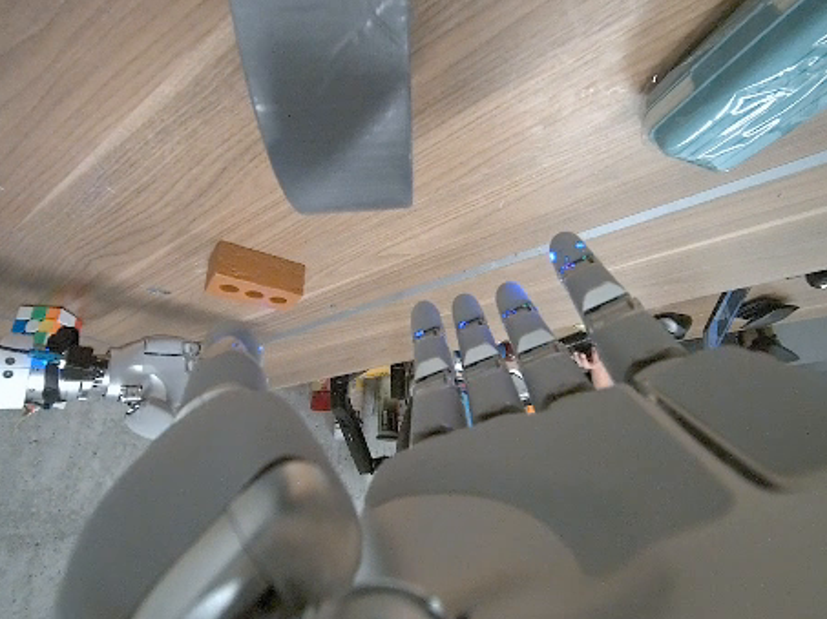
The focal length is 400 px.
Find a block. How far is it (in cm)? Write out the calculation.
Location: (254, 276)
Opposite edges: (209, 266), (303, 289)
Span in pixels = √((303 - 209)² + (289 - 266)²) = 97 px
Real span ≈ 10.3 cm
Distance from the camera = focal length · real span / span in pixels = 400 · 10.3 / 97 = 42.5 cm
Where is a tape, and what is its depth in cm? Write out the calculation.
Location: (325, 73)
Opposite edges: (249, 89), (409, 87)
Span in pixels = √((409 - 249)² + (89 - 87)²) = 160 px
Real span ≈ 5.1 cm
Distance from the camera = focal length · real span / span in pixels = 400 · 5.1 / 160 = 12.7 cm
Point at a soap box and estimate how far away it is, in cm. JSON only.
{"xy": [785, 59], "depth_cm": 21.2}
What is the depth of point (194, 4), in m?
0.23
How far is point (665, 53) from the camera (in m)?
0.26
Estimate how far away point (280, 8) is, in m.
0.12
